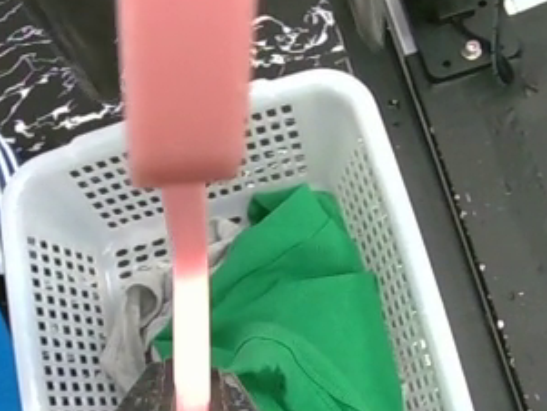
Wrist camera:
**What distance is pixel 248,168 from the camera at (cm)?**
I'd say 53.3cm.

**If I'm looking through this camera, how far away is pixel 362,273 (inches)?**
It's 18.4in away.

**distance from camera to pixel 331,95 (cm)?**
I'd estimate 47.7cm.

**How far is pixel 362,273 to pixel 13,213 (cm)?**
Around 24.2cm, point to point.

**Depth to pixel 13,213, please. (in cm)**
I'd estimate 48.2cm.

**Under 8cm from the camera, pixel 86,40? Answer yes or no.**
no

